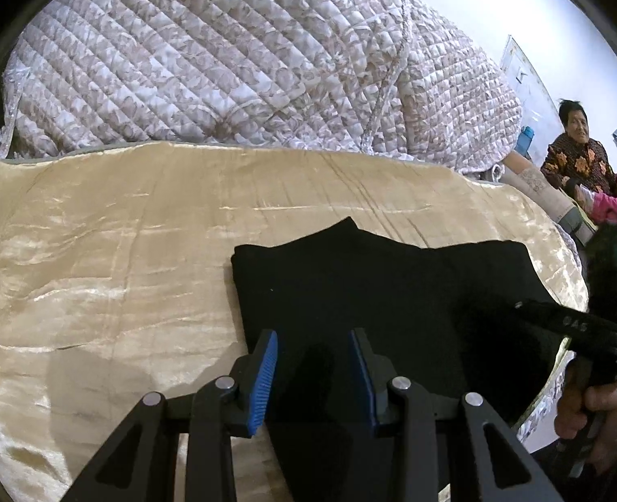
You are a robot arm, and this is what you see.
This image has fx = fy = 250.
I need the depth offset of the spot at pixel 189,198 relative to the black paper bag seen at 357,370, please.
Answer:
Black paper bag not found.
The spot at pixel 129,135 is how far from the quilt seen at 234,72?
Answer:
20.1 centimeters.
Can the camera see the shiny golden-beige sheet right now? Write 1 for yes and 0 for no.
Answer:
1
